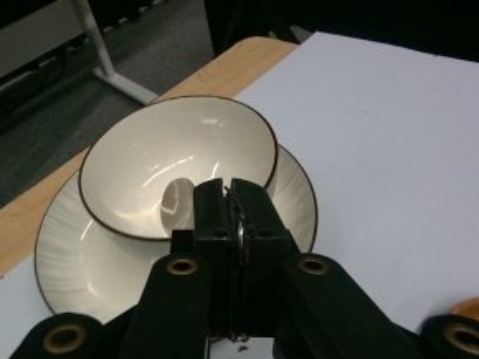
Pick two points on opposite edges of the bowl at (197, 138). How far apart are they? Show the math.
Real size ≈ 11.2 cm
Edge pixels: (87, 210), (261, 116)
Size in the image = √((261 - 87)² + (210 - 116)²) = 198 px
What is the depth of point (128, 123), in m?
0.233
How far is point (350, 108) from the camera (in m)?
0.307
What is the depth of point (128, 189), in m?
0.232
